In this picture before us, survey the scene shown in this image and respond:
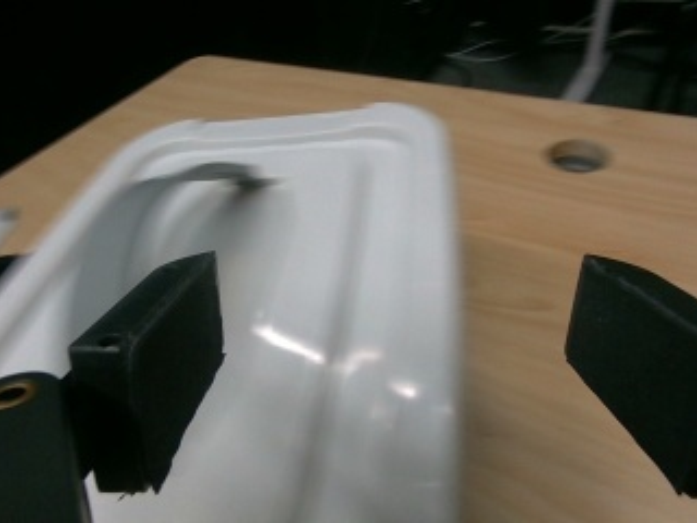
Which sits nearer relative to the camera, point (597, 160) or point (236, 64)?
point (597, 160)

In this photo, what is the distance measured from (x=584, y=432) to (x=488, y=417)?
47 millimetres

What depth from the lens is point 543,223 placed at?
13.55 inches

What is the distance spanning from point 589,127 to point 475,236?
173 mm

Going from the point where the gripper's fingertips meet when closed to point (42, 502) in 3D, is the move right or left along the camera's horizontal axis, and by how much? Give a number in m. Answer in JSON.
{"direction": "left", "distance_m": 0.039}

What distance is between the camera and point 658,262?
0.304 meters

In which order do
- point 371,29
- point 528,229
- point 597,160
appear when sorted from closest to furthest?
point 528,229
point 597,160
point 371,29

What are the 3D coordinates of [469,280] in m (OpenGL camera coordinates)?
(0.081, -0.012, -0.319)

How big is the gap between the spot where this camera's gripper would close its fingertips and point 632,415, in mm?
55

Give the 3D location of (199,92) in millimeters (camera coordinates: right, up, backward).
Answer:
(-191, 217, -605)

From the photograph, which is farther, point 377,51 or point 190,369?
point 377,51

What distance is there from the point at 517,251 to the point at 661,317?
0.867 ft

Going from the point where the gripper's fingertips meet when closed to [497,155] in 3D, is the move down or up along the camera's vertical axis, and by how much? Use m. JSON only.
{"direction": "up", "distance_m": 0.098}

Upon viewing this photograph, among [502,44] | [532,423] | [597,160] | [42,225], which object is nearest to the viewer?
[532,423]

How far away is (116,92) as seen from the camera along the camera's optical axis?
2.257 ft

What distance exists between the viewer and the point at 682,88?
108.5 cm

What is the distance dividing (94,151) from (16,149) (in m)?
0.154

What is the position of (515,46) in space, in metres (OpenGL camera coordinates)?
(0.681, 0.877, -1.925)

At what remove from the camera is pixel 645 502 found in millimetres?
213

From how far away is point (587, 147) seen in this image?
405 mm

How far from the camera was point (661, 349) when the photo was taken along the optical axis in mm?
74

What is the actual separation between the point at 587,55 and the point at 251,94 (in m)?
1.682

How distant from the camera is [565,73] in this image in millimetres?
1726

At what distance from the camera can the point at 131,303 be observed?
7.6cm

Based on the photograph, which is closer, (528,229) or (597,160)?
(528,229)

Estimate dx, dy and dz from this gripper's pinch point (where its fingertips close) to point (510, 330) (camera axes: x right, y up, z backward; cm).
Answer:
(9.0, -3.5, -17.4)
